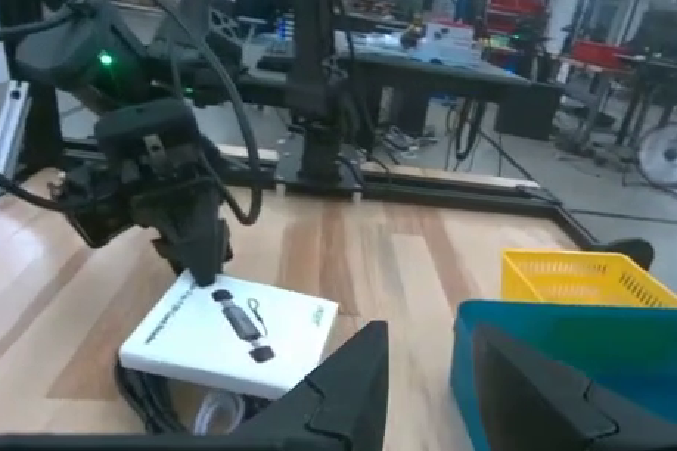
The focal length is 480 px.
Depth estimate for the small blue bin at (674, 357), please. (Unit: mm) Tell me briefly. Estimated at 433 mm.
sideways + vertical offset from gripper axis to the small blue bin at (674, 357)
(Unit: mm) Answer in a sentence. I'd say 250 mm to the right and 181 mm down.
